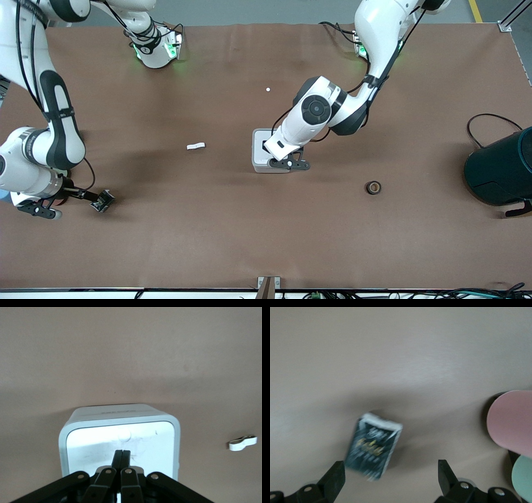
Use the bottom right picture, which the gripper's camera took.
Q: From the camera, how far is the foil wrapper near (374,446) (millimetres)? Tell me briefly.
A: About 202 millimeters.
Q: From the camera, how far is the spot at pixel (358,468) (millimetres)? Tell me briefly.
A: About 205 millimeters.
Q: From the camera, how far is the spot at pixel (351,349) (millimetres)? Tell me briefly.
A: About 217 millimeters.
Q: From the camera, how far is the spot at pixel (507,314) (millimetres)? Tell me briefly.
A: About 215 millimeters.
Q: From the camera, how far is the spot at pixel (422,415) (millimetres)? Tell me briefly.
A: About 229 millimeters.
